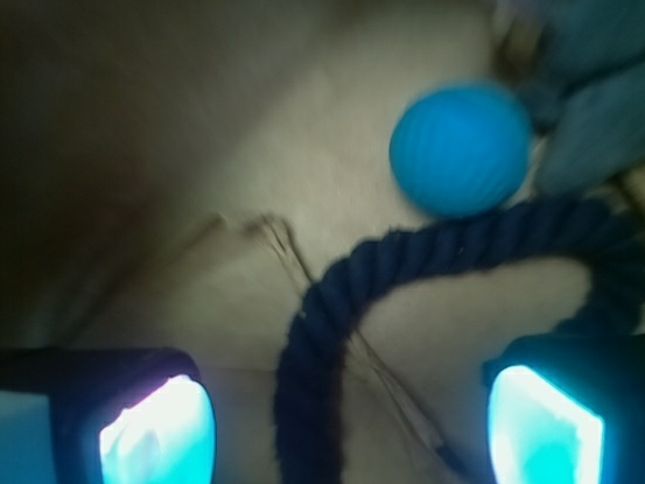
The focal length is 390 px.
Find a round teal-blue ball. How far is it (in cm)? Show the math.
Position in the image: (461, 147)
Edge pixels: (391, 165), (532, 137)
Apparent span = √((532 − 391)² + (165 − 137)²) = 144 px
Real span ≈ 4.0 cm
Depth = focal length × real span / apparent span = 390 × 4.0 / 144 = 10.8 cm
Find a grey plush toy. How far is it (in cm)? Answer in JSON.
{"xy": [618, 70], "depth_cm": 9.8}
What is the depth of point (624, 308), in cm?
11.7
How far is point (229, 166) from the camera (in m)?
0.14
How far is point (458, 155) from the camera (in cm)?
10.4
